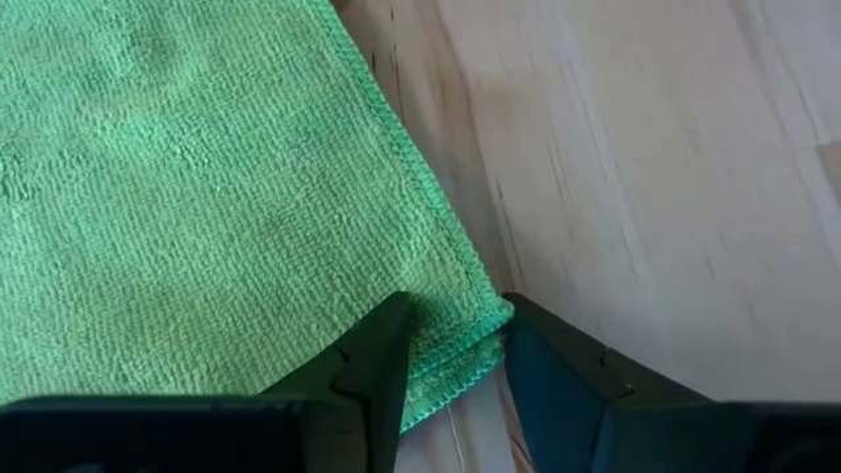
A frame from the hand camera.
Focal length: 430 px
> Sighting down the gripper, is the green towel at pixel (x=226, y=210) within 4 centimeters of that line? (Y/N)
N
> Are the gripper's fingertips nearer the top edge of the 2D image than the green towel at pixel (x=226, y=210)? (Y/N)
N
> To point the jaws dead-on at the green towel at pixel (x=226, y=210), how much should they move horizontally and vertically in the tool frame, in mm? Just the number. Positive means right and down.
-63, -24
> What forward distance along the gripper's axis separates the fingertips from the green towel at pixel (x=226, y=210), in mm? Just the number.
13
